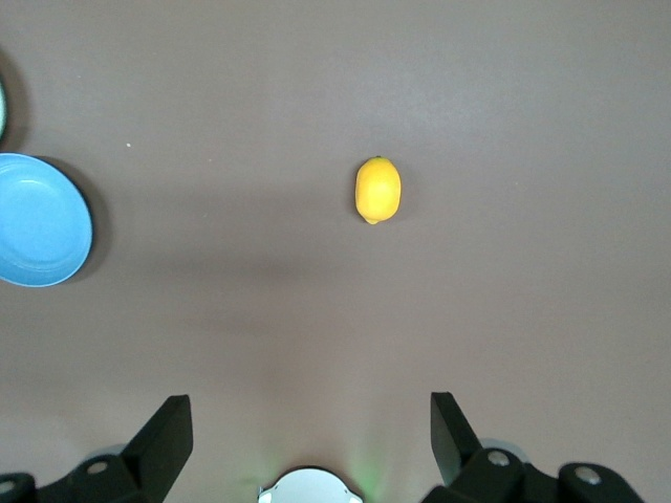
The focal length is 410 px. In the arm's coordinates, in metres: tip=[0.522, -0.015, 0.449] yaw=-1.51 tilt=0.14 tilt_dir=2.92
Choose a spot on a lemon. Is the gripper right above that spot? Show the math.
Lemon: pixel (379, 180)
Going straight down, the gripper lands at: (339, 218)
Offset right in the picture ≈ 0.054 m
Offset up in the picture ≈ 0.058 m
Picture right, in the arm's axes = (cos(yaw), sin(yaw)) = (cos(-1.51), sin(-1.51)) = (0.061, -0.998)
Picture up, in the arm's axes = (-sin(yaw), cos(yaw)) = (0.998, 0.061)
Move = offset right × picture right + offset up × picture up = 0.054 × (0.061, -0.998) + 0.058 × (0.998, 0.061) = (0.061, -0.050) m
New position = tip + move = (0.522, -0.015) + (0.061, -0.050) = (0.583, -0.065) m
Length of the move = √(0.061² + (-0.050)²) = 0.079 m
Lined up (within 0.02 m)? 0.079 ≥ 0.02, so no
